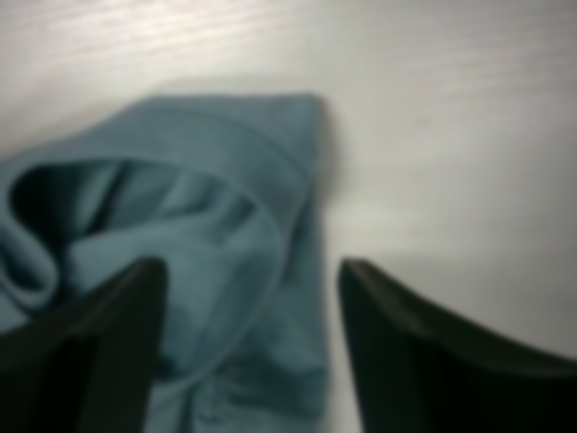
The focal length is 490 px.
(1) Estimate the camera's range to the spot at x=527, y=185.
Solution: approximately 0.168 metres
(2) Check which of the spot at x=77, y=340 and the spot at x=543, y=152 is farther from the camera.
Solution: the spot at x=543, y=152
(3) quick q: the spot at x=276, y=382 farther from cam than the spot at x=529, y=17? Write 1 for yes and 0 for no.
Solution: 1
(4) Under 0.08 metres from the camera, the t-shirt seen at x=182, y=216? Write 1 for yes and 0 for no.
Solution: 0
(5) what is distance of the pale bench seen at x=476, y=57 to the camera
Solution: approximately 0.160 metres
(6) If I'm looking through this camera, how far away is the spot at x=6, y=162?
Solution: approximately 0.171 metres
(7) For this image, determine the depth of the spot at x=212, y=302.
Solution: approximately 0.177 metres
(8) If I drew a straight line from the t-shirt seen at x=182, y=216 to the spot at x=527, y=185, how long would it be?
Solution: approximately 0.118 metres
